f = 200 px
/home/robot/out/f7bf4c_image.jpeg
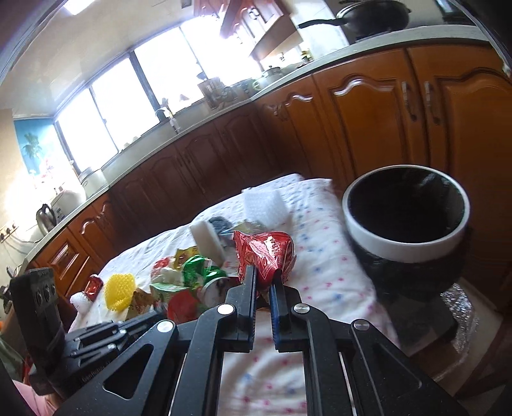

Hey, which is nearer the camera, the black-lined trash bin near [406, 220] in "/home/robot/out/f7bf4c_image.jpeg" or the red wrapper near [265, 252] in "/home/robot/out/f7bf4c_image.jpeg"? The red wrapper.
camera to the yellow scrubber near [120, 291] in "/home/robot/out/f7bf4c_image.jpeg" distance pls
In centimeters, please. Approx. 33.0cm.
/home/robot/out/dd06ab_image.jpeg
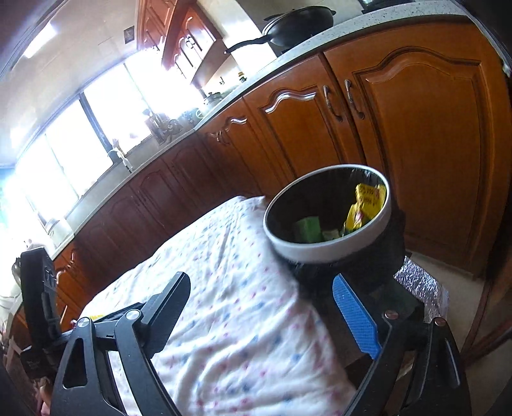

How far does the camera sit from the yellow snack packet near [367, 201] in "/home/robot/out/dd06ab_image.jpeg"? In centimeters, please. Approx. 22.3cm.
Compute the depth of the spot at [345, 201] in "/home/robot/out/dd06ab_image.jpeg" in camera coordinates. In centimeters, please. Approx. 35.3cm.
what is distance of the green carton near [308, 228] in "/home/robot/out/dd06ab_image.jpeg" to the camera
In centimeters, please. Approx. 33.1cm.
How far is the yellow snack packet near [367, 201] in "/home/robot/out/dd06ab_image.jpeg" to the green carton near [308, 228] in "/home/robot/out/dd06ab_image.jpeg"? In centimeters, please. Approx. 12.6cm.
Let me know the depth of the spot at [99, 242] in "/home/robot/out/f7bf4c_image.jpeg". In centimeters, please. Approx. 95.1cm.
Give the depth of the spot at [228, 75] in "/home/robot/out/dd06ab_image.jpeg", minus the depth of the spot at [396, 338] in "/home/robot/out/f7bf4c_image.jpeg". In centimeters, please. 132.6cm.
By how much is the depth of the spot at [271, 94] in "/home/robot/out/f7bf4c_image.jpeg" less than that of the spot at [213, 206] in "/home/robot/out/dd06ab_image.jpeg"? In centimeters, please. 66.8cm.
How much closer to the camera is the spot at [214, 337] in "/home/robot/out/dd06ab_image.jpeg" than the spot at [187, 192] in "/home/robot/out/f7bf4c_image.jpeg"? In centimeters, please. 133.4cm.
